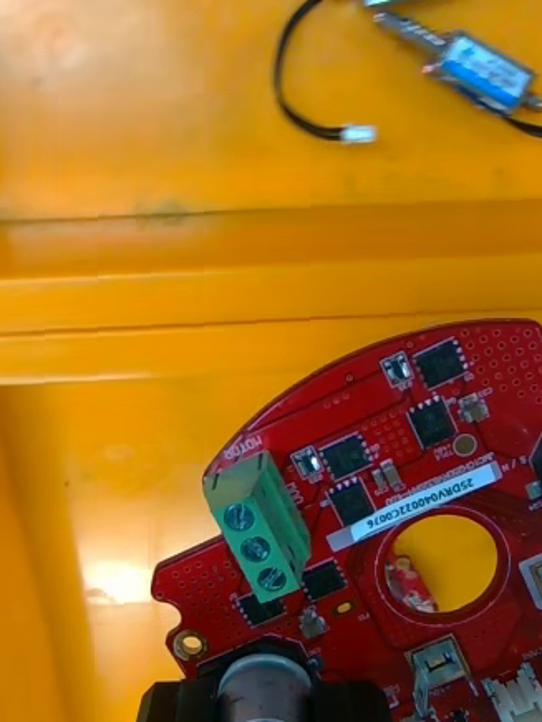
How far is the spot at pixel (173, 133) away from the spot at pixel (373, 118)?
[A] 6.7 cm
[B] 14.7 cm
[A] 6.7 cm
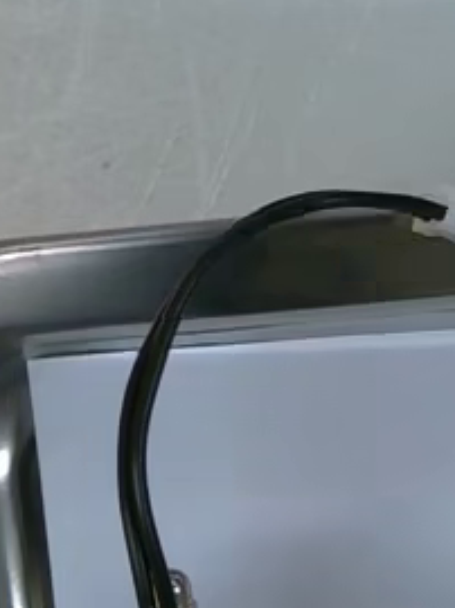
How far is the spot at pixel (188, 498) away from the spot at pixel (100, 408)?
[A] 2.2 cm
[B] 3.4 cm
[A] 2.2 cm
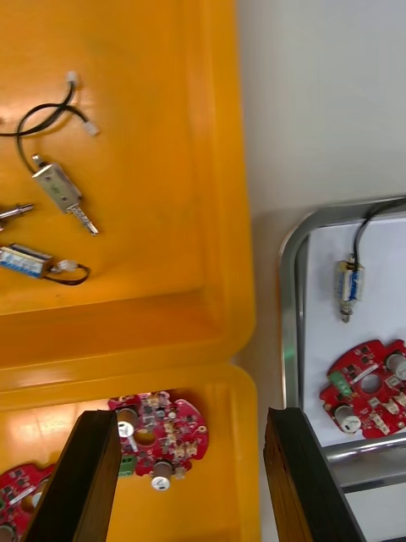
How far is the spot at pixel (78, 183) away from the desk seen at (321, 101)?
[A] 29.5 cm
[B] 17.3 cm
[B] 17.3 cm
